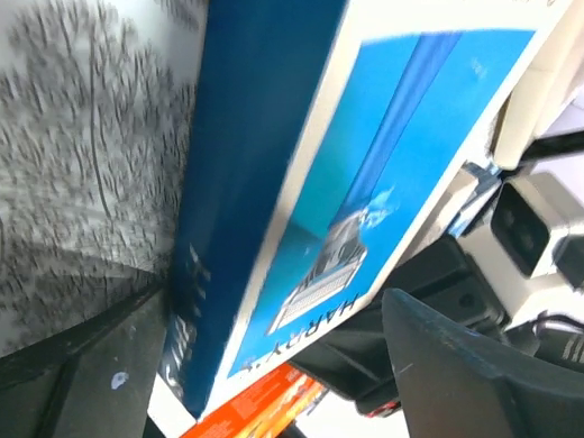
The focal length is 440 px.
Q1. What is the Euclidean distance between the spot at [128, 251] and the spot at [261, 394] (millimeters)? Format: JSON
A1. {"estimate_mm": 240}

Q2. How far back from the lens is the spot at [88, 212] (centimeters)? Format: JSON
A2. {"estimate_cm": 10.3}

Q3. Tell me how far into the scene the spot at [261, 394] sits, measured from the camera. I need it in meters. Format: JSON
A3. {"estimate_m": 0.327}

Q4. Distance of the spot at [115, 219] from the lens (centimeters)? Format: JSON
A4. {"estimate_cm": 11.1}

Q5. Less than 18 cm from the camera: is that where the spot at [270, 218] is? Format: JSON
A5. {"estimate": true}

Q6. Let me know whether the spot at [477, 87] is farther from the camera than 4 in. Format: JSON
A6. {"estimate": true}

